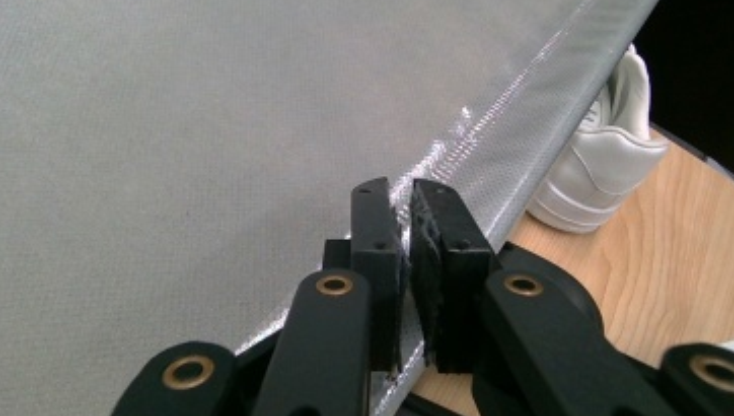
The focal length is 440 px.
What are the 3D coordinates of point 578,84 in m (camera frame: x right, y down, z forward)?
(0.074, -0.043, 0.156)

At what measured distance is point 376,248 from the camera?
0.262 ft

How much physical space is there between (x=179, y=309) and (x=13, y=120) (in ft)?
0.24

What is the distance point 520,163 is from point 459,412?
0.681 feet

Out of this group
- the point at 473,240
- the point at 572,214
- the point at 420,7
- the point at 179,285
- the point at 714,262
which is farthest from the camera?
the point at 714,262

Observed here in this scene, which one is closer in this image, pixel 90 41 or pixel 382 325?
pixel 382 325

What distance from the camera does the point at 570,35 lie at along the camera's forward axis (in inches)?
7.07

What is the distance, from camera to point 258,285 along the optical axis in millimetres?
114

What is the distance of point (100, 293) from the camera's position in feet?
0.33

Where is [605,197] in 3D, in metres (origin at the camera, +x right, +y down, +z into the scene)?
(0.182, -0.008, 0.339)

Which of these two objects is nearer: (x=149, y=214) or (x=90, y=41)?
(x=149, y=214)

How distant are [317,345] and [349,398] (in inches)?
0.41

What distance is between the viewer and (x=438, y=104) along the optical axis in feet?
0.55

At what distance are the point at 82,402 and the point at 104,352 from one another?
0.01 m

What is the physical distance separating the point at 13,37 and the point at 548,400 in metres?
0.17

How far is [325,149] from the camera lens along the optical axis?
0.15 metres

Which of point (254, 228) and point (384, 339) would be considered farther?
point (254, 228)

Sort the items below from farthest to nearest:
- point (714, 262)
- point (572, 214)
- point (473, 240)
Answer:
1. point (714, 262)
2. point (572, 214)
3. point (473, 240)

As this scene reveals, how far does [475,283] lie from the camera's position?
8.0 centimetres

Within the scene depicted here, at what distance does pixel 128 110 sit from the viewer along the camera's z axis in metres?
0.13

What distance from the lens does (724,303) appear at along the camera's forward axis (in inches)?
15.12

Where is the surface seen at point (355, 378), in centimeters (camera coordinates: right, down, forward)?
(-0.1, 2.1, 5.5)
